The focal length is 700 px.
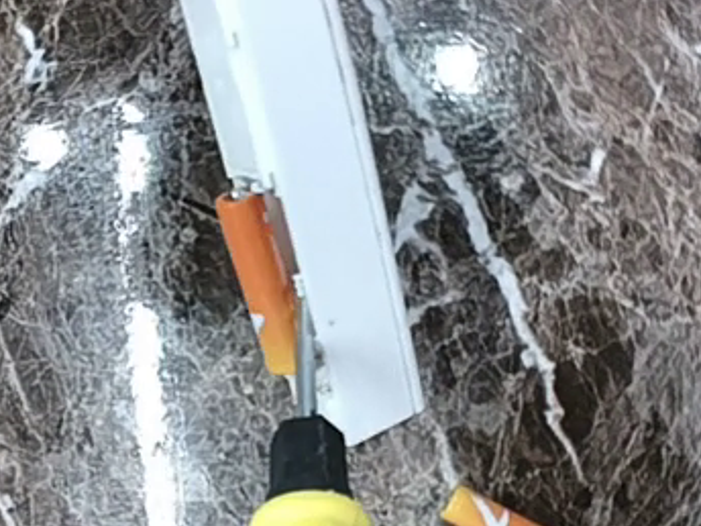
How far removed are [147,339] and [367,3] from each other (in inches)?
4.76

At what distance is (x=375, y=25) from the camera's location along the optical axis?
0.667ft

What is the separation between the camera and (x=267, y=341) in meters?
0.154

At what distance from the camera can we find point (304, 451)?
110 mm

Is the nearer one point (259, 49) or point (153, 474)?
point (259, 49)

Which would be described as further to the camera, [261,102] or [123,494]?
[123,494]

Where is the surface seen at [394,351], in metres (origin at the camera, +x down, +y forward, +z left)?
(0.019, 0.149, -0.009)

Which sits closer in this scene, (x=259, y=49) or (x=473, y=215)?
(x=259, y=49)

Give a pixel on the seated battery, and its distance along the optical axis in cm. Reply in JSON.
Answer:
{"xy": [259, 306], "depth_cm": 15.1}

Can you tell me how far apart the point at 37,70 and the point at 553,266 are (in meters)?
0.177

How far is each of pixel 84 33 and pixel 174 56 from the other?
0.036 metres

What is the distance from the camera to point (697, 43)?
19.2cm

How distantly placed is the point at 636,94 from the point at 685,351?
2.97 inches

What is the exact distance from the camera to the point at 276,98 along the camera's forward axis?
4.91 inches

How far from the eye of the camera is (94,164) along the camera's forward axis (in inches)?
8.15

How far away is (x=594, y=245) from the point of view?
0.614 ft

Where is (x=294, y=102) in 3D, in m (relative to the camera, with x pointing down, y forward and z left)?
(-0.029, 0.126, 0.010)

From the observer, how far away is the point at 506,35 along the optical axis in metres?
0.198
